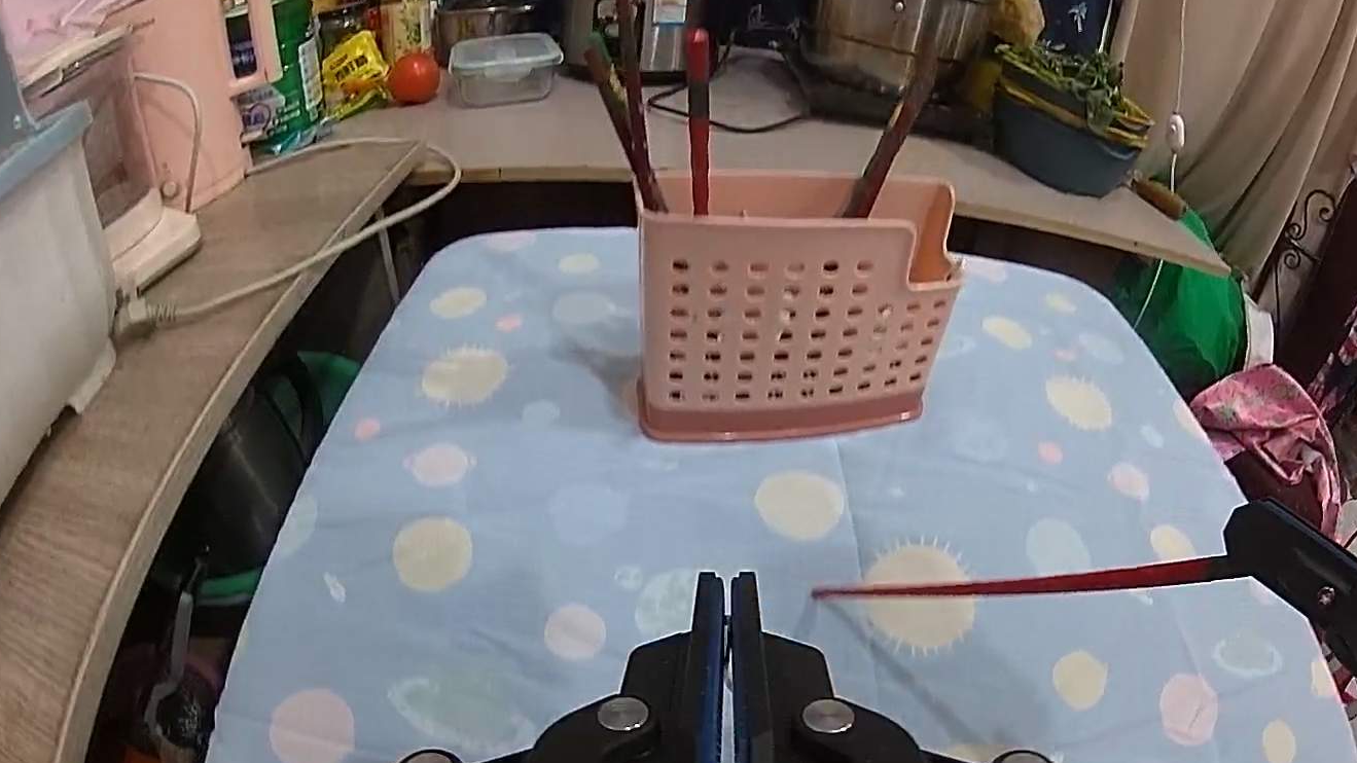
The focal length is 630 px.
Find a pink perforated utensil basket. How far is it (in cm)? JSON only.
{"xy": [785, 321], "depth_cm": 33.3}
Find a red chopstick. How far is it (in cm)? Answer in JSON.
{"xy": [1208, 567], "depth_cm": 14.5}
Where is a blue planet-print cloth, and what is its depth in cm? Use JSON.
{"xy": [488, 530], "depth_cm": 32.3}
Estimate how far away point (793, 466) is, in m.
0.375
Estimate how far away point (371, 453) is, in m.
0.350
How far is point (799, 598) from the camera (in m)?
0.312
